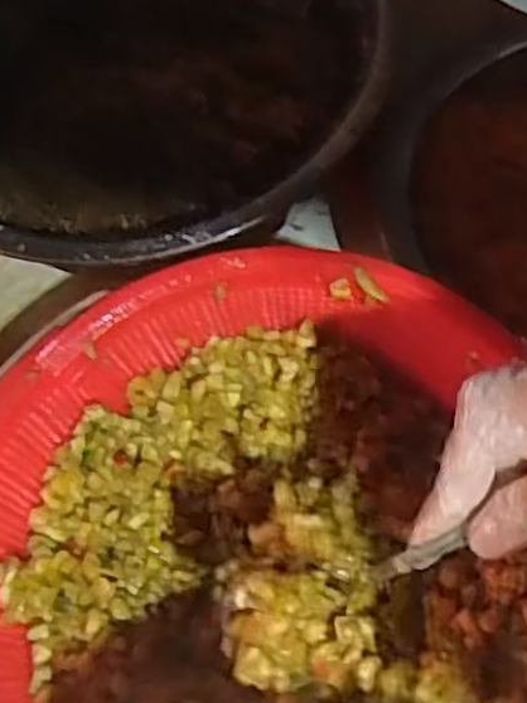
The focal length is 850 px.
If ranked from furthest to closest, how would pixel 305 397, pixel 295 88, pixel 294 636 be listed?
pixel 295 88, pixel 305 397, pixel 294 636

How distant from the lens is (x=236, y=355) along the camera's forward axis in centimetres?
49.6

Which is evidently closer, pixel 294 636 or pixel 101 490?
pixel 294 636

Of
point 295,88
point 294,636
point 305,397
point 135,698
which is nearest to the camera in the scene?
point 294,636

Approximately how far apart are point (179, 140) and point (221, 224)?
4.14 inches

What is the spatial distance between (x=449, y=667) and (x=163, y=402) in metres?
0.202

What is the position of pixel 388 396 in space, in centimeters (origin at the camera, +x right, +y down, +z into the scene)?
(7.3, 2.5, 50.0)

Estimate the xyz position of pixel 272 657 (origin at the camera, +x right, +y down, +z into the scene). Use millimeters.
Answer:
(4, 119, 353)

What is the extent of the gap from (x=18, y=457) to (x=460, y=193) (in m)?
0.319

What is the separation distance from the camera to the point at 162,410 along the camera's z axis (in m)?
0.495

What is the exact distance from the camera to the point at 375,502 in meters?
0.465

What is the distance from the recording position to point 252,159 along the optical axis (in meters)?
0.532

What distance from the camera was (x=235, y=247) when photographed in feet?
1.537

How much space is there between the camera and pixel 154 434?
50.0cm

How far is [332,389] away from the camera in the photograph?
49.1cm

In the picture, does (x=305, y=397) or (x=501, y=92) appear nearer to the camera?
(x=305, y=397)

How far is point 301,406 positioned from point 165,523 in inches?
3.95

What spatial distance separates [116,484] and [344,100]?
277 millimetres

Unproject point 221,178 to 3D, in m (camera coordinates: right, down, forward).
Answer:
(-0.027, -0.110, 0.535)

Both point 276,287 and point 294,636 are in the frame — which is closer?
point 294,636

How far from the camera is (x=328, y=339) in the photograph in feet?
1.629

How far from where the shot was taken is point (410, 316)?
0.455m

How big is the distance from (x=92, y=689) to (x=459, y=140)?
0.393 metres
